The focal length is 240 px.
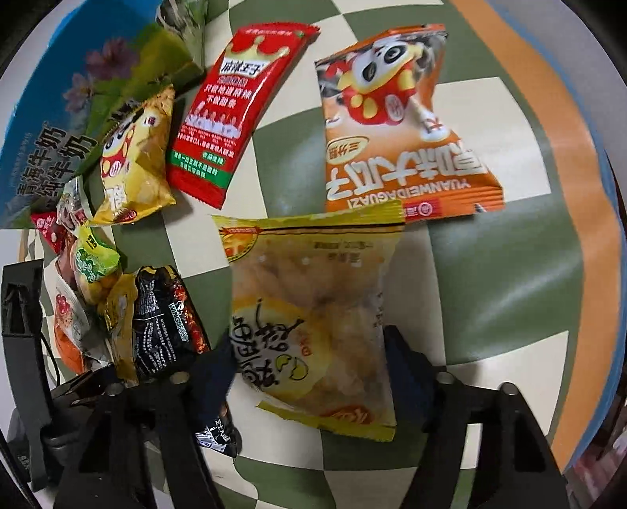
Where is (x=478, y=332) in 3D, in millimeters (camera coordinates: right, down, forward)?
(82, 37, 96)

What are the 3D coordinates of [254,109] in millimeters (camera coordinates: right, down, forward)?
(-35, -87, 125)

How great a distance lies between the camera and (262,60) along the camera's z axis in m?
0.12

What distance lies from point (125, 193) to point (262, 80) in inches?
4.53

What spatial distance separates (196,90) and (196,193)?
0.284ft

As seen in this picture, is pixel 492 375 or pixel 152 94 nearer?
pixel 492 375

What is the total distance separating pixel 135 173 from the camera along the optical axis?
12.3 cm

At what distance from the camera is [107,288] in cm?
15.6

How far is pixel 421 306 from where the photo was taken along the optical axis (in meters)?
0.10

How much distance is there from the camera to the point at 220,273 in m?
0.14

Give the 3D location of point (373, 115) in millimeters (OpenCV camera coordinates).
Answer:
(30, -70, 106)

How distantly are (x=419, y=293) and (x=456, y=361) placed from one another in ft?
0.14

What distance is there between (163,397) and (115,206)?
0.14 metres

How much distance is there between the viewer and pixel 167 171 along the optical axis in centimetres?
14.2

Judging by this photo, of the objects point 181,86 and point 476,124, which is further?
point 181,86

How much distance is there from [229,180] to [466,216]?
0.421ft

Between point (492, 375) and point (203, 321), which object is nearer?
point (492, 375)

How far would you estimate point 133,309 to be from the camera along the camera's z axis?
132 millimetres

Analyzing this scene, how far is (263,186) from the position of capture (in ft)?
0.42

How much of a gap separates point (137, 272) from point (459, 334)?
0.684 feet

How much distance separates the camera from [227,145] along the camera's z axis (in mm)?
130
